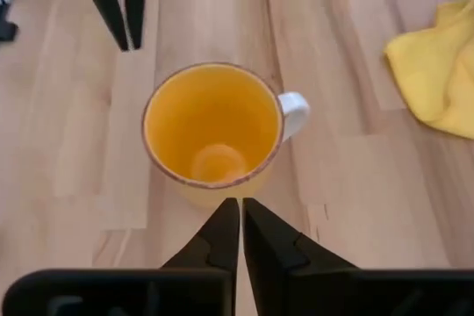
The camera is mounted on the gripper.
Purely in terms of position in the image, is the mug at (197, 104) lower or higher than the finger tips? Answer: Higher.
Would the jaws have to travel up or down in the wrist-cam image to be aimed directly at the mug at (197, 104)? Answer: Up.
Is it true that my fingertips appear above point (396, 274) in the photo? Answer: Yes.
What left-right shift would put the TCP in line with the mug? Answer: 2.4 cm left.
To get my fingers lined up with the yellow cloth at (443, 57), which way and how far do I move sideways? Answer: 22.7 cm right.
